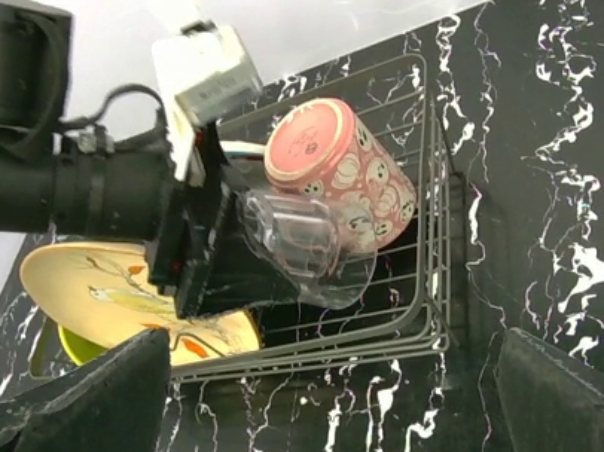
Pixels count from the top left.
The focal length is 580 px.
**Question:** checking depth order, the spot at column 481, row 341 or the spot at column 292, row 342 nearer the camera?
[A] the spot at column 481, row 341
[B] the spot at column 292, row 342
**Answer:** A

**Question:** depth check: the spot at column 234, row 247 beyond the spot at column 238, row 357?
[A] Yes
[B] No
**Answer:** B

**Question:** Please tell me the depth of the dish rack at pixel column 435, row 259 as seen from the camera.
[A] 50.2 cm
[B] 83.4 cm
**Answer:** A

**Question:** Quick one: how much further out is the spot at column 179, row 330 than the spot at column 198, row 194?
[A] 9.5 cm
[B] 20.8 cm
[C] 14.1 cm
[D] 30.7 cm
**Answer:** B

